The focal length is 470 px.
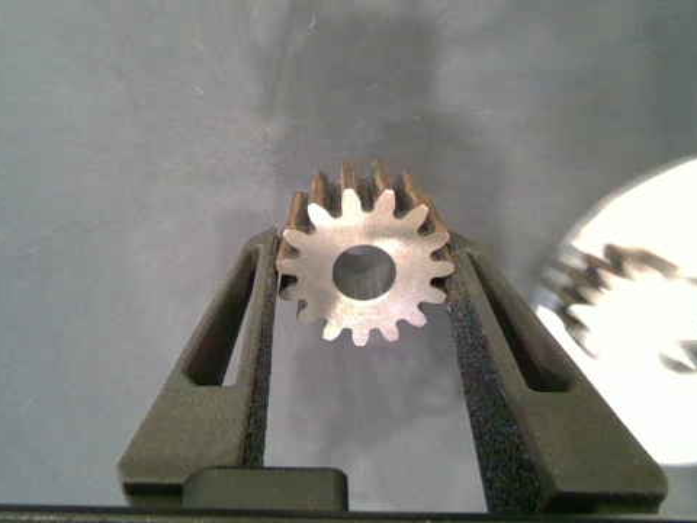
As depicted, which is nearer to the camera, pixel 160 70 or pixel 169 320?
pixel 160 70

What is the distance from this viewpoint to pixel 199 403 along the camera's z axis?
0.235 feet

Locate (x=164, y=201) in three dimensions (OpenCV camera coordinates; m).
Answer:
(-0.069, -0.022, 0.171)

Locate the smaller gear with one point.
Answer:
[362,276]

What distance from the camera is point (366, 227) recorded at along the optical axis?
104 mm

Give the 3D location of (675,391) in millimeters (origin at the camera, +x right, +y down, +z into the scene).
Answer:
(138, 55, 207)

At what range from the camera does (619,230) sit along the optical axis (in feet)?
0.577

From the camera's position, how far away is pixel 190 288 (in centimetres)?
18.6

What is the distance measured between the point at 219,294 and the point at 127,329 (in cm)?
12.0

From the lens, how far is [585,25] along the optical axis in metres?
0.155

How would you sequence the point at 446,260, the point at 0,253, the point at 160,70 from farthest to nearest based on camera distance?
the point at 0,253 → the point at 160,70 → the point at 446,260

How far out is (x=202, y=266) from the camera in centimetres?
18.2

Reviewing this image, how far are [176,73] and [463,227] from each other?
116 millimetres

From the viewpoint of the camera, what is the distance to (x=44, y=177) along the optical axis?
166 millimetres

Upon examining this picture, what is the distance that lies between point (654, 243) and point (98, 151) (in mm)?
204

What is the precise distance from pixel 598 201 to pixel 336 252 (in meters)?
0.121

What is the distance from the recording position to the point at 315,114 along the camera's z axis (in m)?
0.162

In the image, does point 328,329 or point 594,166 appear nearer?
point 328,329
